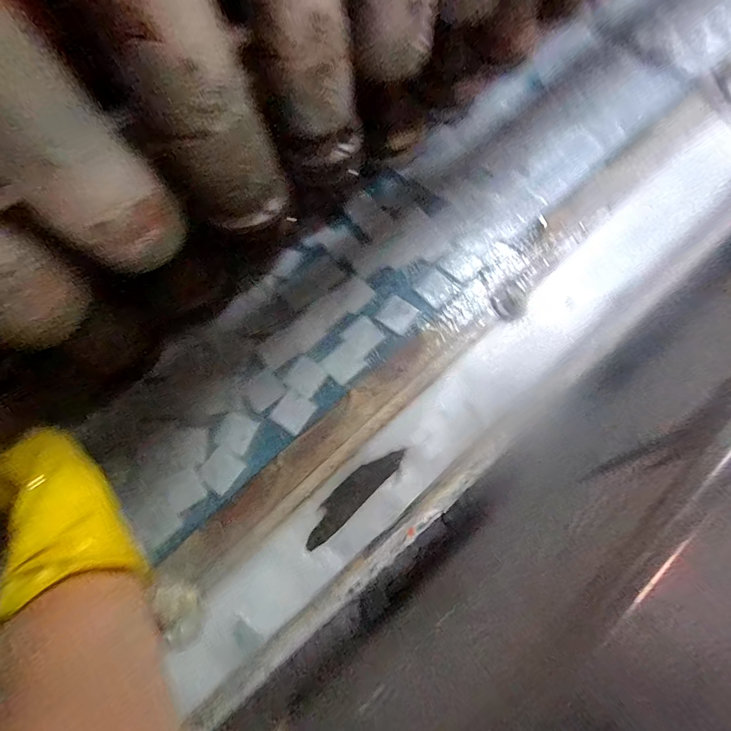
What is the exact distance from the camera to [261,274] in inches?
21.84

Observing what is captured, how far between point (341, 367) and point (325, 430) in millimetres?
89

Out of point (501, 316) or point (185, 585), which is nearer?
point (185, 585)

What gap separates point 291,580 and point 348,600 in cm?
15.3

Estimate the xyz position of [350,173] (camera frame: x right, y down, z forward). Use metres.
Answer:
(-0.023, -0.291, 0.574)

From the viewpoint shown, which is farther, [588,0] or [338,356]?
[588,0]

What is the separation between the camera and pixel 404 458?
50.6cm

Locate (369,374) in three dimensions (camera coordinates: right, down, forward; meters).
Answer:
(0.005, 0.013, 0.525)

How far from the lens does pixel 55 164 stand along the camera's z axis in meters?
0.31

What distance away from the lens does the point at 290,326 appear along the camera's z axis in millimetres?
545

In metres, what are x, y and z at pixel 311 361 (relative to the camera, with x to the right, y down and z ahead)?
(-0.076, -0.006, 0.531)

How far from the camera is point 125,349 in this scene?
20.23 inches

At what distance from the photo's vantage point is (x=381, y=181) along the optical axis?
585 millimetres

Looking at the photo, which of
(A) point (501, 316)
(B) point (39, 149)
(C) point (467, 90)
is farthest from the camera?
(C) point (467, 90)

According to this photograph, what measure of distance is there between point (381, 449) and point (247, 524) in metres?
0.20

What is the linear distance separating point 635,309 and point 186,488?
610mm

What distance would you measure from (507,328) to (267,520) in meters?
0.41

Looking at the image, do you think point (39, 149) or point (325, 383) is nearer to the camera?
point (39, 149)

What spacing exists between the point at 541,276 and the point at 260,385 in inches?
16.89

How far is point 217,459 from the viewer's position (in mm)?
501

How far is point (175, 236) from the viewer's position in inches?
16.48

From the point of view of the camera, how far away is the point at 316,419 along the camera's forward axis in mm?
511

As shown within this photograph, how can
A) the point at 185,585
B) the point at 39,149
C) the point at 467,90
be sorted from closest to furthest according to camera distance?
the point at 39,149
the point at 185,585
the point at 467,90
